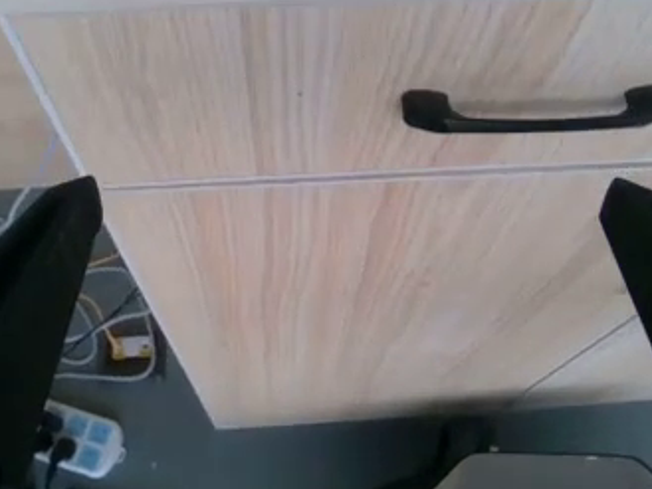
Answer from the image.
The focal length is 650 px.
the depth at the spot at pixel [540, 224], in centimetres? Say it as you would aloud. Forty-two centimetres.
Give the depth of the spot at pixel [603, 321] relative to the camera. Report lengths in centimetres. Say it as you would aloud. Sixty-three centimetres.
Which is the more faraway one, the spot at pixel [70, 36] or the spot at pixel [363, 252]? The spot at pixel [363, 252].
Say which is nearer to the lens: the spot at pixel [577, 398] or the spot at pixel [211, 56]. The spot at pixel [211, 56].
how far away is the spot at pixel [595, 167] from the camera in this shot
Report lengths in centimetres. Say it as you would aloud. Thirty-seven centimetres.
